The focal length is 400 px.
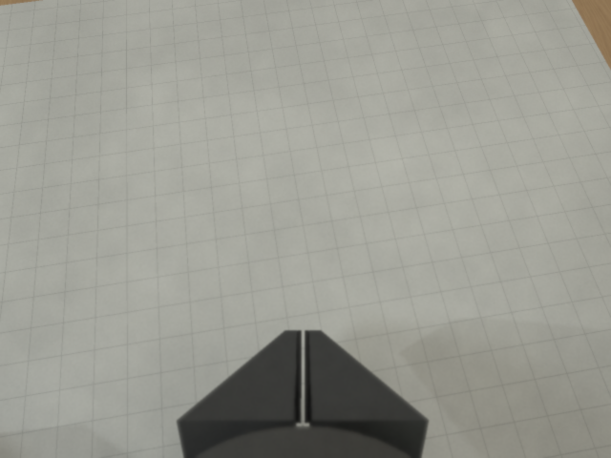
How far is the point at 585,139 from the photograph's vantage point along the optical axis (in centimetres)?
18.5

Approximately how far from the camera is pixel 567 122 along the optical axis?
0.188m

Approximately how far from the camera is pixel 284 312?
0.158 m

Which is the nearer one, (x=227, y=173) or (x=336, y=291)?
(x=336, y=291)

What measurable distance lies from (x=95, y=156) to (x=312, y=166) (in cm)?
10.0

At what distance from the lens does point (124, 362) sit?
152 mm

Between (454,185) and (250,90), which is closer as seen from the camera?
(454,185)

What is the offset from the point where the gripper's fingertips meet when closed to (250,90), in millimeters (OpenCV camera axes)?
(-26, -107, 66)

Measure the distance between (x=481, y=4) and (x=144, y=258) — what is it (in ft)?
0.711

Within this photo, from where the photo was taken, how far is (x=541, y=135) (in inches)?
7.33

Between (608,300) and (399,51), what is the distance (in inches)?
5.80

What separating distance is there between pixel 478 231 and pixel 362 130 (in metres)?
0.069

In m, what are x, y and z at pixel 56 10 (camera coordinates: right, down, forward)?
(-0.136, -0.119, 0.218)

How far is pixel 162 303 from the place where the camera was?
0.160 m

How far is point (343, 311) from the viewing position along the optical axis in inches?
6.21

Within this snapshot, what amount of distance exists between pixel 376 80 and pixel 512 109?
0.217 ft

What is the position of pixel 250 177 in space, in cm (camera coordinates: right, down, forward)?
(-2.5, -2.3, 18.0)

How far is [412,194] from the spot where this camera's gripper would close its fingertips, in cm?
8.5

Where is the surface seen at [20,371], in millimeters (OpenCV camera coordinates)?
(-108, 54, 151)

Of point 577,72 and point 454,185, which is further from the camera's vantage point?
point 577,72

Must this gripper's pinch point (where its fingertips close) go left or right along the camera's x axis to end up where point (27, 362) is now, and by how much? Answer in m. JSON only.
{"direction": "left", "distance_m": 0.105}

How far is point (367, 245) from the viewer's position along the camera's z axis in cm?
16.8

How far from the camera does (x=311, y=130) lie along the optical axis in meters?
0.189

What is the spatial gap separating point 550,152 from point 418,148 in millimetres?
60
